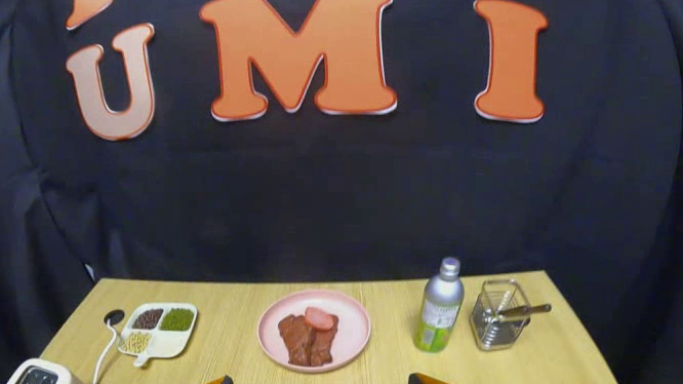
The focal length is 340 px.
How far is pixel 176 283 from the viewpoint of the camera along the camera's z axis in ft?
2.465

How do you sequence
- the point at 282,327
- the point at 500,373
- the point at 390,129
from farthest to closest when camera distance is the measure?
the point at 390,129 > the point at 282,327 > the point at 500,373

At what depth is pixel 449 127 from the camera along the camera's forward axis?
670mm

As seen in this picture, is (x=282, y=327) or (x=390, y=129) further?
(x=390, y=129)

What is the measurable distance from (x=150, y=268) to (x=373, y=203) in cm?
70.7

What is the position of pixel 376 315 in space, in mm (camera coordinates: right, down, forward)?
(75, 286, 639)

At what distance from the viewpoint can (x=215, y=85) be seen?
0.652m

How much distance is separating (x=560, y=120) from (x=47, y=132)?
4.418ft

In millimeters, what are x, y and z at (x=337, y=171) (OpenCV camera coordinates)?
(-7, -50, 722)

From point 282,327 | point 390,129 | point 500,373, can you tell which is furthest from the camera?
point 390,129

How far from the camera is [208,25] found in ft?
1.940

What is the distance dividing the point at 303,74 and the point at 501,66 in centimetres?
41.1

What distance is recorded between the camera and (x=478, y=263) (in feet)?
2.588

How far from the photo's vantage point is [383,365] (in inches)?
19.74

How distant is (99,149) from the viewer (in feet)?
2.384

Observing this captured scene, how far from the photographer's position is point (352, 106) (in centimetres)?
65.8

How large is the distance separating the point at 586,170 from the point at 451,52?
45.7 cm

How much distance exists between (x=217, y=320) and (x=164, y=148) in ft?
1.553

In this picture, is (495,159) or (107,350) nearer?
(107,350)

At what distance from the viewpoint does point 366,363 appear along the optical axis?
1.660ft

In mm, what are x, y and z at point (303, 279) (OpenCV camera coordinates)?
(-99, 259, 839)

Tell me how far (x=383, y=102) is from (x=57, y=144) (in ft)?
2.934

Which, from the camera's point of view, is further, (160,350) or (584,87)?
(584,87)
